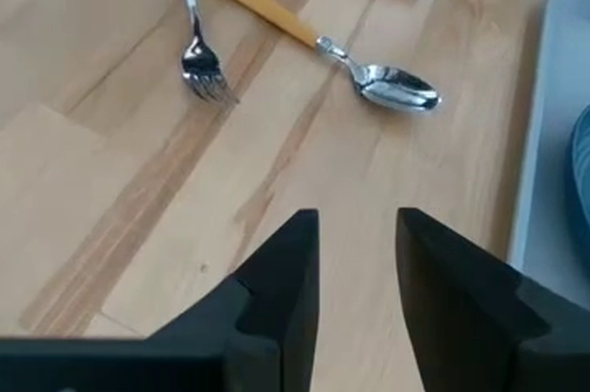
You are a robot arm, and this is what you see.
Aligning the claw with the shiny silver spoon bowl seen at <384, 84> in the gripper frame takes 4.5 cm to the right and 3.8 cm down.
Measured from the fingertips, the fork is 23.9 cm away.
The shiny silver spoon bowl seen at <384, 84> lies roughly 26.6 cm from the fingertips.
